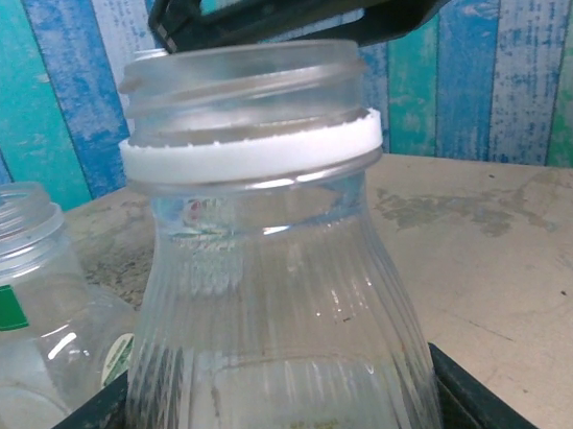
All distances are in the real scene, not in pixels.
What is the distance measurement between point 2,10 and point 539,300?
66.5 centimetres

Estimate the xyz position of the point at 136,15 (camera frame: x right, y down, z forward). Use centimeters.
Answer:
(-24.1, -32.0, 65.9)

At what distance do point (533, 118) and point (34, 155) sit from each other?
703mm

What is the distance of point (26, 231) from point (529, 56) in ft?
2.063

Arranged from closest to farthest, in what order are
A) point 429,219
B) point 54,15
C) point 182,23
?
point 182,23 → point 429,219 → point 54,15

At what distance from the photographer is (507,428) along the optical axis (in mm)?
57

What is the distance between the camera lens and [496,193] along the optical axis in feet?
1.579

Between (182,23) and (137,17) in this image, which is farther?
(137,17)

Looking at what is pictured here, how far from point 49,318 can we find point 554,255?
38.0 centimetres

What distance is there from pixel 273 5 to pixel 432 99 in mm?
610

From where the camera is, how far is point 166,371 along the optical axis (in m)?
0.064

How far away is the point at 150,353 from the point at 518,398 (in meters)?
0.238

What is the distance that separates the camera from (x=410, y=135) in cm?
69.5

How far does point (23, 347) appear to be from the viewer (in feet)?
0.491

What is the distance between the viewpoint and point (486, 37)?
57.2cm

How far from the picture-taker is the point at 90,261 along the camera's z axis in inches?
17.26

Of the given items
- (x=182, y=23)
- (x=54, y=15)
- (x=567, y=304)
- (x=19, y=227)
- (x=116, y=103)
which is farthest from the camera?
(x=116, y=103)

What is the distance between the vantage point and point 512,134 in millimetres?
602

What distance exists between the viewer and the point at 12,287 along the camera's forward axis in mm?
143

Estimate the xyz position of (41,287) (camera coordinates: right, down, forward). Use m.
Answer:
(-0.091, 0.027, 0.150)

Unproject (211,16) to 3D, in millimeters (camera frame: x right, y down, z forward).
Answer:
(-20, -53, 109)

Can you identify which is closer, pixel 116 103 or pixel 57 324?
pixel 57 324

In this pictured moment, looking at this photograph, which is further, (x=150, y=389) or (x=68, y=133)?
(x=68, y=133)
